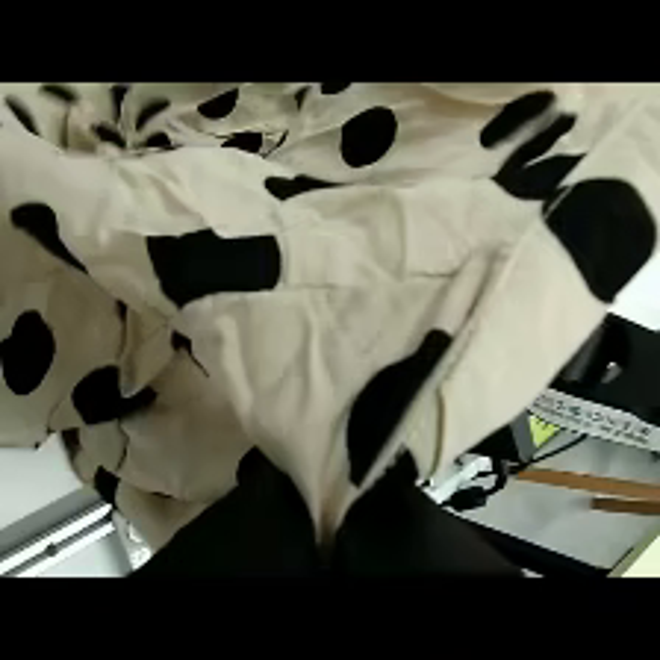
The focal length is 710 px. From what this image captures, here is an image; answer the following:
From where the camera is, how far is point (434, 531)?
0.119 m

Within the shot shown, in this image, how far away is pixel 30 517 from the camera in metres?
0.132

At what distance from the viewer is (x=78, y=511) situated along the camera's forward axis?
18.48 inches

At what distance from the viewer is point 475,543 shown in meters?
0.119

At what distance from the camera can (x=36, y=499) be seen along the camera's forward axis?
13.5 centimetres

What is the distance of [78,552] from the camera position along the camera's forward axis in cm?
46.7

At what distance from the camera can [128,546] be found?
48.2cm
